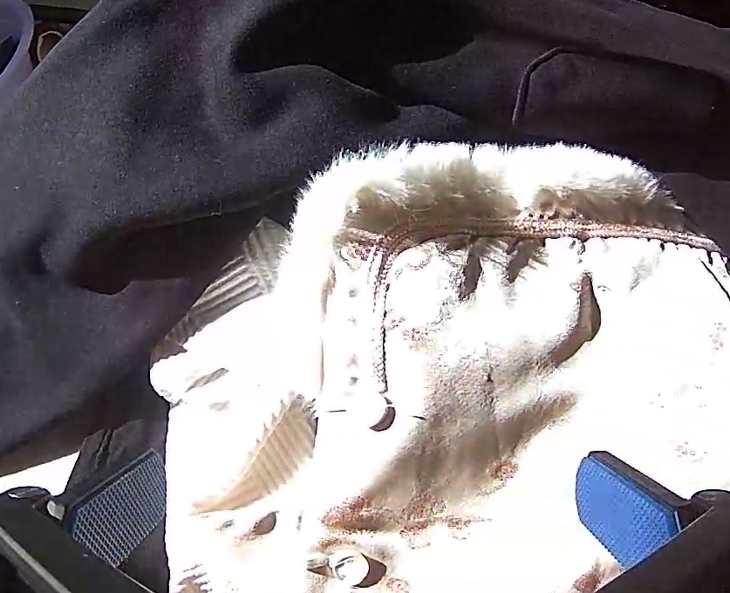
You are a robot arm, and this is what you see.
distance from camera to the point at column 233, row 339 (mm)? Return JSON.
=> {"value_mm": 341}
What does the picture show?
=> A pale garment with fluffy trim and buttons lies in bright sunlight on dark fabric, between two blue-padded gripper fingers.
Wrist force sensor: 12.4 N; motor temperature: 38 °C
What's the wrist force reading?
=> 12.4 N
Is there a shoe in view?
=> No, there isn't.
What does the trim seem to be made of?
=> It seems to be made of soft fur or faux fur.
